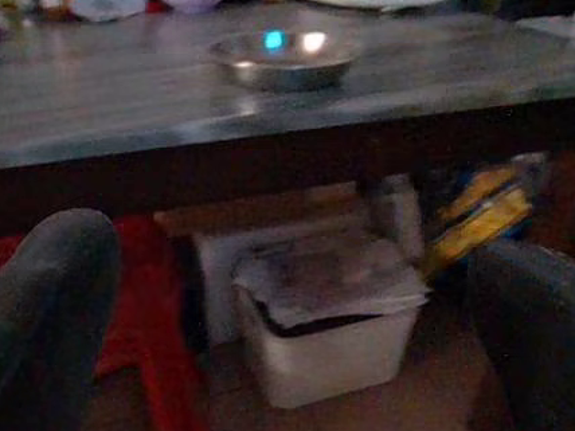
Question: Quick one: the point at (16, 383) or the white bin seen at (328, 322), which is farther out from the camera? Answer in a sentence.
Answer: When the white bin seen at (328, 322) and the point at (16, 383) are compared by camera distance, the farther is the white bin seen at (328, 322).

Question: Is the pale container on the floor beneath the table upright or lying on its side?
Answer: Upright

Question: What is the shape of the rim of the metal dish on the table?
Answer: Round

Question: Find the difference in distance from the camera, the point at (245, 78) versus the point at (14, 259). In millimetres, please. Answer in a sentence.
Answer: The point at (245, 78) is more remote from the camera than the point at (14, 259) by 435 millimetres.

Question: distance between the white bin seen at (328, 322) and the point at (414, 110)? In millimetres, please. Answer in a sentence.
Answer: Taking depth into account, the white bin seen at (328, 322) and the point at (414, 110) are 545 millimetres apart.

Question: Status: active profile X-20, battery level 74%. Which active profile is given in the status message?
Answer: The active profile is X-20.

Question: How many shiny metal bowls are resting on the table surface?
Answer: One

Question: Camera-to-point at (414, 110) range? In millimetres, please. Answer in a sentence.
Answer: Along the camera's viewing axis, the point at (414, 110) is 514 millimetres out.

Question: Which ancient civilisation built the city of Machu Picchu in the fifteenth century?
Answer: Machu Picchu was built by the Inca civilisation.

